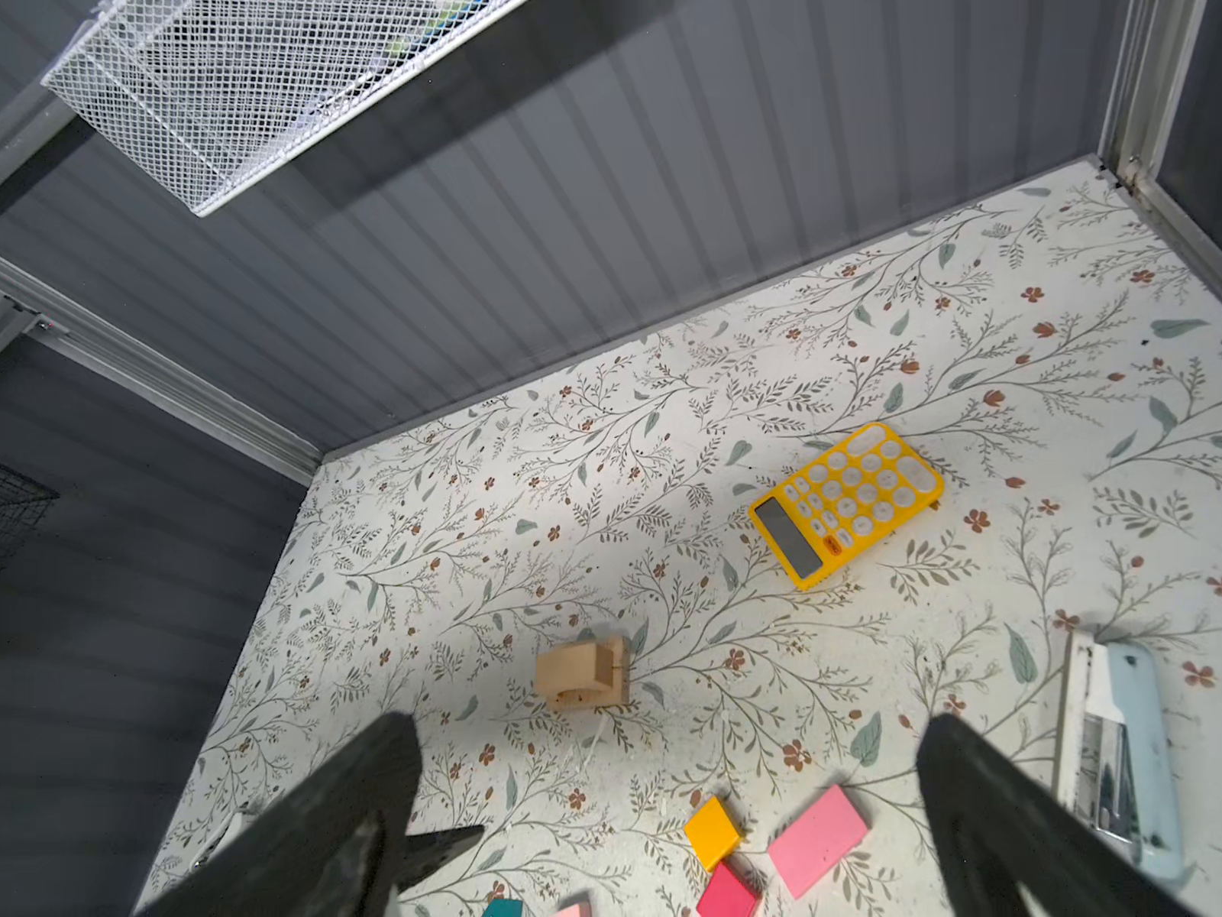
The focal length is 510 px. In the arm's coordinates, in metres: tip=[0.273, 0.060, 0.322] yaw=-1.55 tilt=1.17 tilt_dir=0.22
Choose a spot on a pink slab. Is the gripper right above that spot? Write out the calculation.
Pink slab: pixel (825, 832)
Spot straight below the gripper: (875, 828)
Offset right in the image ≈ -0.029 m
Offset up in the image ≈ -0.001 m
Image right, in the arm's axes = (cos(yaw), sin(yaw)) = (cos(-1.55), sin(-1.55)) = (0.021, -1.000)
Image up, in the arm's axes = (-sin(yaw), cos(yaw)) = (1.000, 0.021)
Move = offset right × image right + offset up × image up = -0.029 × (0.021, -1.000) + (-0.001) × (1.000, 0.021) = (-0.002, 0.029) m
Target = tip + move = (0.273, 0.060) + (-0.002, 0.029) = (0.271, 0.089) m
Length of the move = √((-0.002)² + 0.029²) = 0.029 m
Lined up (within 0.02 m)? 0.029 ≥ 0.02, so no
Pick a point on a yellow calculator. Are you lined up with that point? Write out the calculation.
Yellow calculator: pixel (866, 485)
Spot straight below the gripper: (875, 828)
Offset right in the image ≈ 0.045 m
Offset up in the image ≈ 0.215 m
Image right, in the arm's axes = (cos(yaw), sin(yaw)) = (cos(-1.55), sin(-1.55)) = (0.021, -1.000)
Image up, in the arm's axes = (-sin(yaw), cos(yaw)) = (1.000, 0.021)
Move = offset right × image right + offset up × image up = 0.045 × (0.021, -1.000) + 0.215 × (1.000, 0.021) = (0.216, -0.040) m
Target = tip + move = (0.273, 0.060) + (0.216, -0.040) = (0.489, 0.020) m
Length of the move = √(0.216² + (-0.040)²) = 0.220 m
Lined up (within 0.02 m)? 0.220 ≥ 0.02, so no
